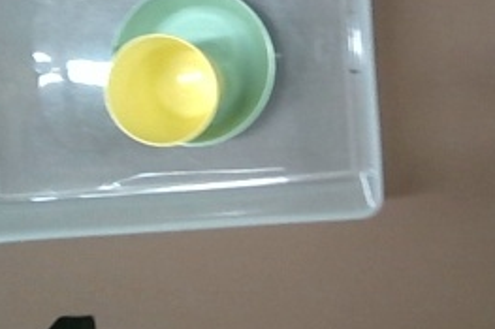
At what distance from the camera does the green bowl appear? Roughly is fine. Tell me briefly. 23 inches.
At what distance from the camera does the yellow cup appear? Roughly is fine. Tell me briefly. 20 inches.
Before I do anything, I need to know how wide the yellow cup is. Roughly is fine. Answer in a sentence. That'd be about 3 inches.
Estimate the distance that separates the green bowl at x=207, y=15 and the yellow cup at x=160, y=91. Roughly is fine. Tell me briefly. ~3 inches
